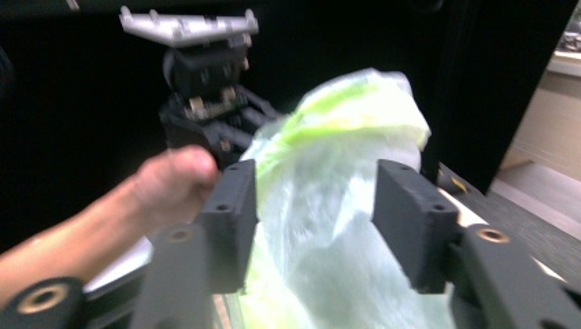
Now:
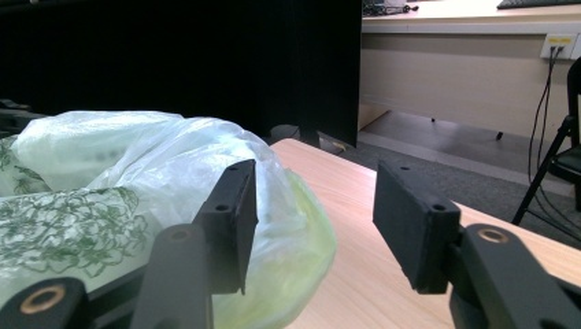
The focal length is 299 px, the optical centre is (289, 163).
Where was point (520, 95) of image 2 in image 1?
out of view
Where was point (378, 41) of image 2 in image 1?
[555, 83]
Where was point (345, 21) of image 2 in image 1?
[527, 56]
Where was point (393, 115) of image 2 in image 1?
[538, 169]
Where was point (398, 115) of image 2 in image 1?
[543, 170]
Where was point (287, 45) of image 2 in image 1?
[438, 66]
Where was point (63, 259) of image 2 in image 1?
out of view
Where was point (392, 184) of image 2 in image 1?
on the gripper
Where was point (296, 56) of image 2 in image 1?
[446, 80]
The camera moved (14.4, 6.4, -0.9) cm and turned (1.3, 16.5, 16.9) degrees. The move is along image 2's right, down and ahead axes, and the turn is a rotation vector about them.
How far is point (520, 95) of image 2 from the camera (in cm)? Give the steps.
In image 1: out of view, so can't triangulate
Estimated depth: about 125.2 cm
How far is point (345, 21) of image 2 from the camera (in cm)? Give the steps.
In image 1: (527, 56)
Lens distortion: small
Corrected for the turn = (527, 56) rotated by (-1.3, -16.5, -16.9) degrees = (378, 35)
Parallax in x = 378 - 345 = 33 px
Pixels from centre = 378 - 289 = 89 px
Depth = (focal length * move right - pixels from centre * move ahead) / parallax = (299 * 14.4 - 89 * (-0.9)) / 33 = (4305.6 - (-80.1)) / 33 = 4385.7 / 33 = 132.9 cm
